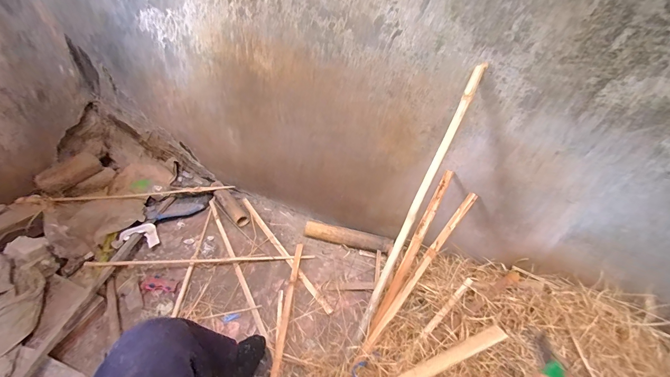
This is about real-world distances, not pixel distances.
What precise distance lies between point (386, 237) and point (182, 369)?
33.01 inches

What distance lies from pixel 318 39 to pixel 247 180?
2.368ft

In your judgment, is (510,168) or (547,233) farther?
(547,233)

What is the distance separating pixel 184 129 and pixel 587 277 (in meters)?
1.48

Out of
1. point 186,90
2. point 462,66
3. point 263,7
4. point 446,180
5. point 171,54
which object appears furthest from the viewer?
point 186,90

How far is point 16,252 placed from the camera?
1.00m

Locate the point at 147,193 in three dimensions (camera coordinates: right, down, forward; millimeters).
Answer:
(-766, 20, 1242)

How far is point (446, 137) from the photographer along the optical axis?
715 mm

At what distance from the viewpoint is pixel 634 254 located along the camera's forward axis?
2.721 ft

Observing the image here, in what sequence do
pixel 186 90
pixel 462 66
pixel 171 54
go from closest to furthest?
pixel 462 66
pixel 171 54
pixel 186 90

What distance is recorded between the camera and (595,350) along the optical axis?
2.840 feet

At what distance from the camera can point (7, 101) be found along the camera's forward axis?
1.06 metres

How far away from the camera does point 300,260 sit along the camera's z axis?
1.12 metres

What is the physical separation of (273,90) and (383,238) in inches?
25.62

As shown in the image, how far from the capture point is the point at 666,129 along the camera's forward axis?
623 mm

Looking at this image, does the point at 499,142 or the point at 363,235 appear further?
the point at 363,235

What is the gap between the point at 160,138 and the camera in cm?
128.2

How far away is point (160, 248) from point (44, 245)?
0.36 metres

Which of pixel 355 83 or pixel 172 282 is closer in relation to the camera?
pixel 355 83

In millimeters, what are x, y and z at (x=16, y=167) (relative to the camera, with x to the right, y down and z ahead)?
(-1224, -82, 1169)

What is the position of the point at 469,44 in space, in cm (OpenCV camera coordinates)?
(28.7, -30.9, 65.1)

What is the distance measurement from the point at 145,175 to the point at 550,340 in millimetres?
1686

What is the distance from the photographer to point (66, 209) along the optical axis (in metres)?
1.12
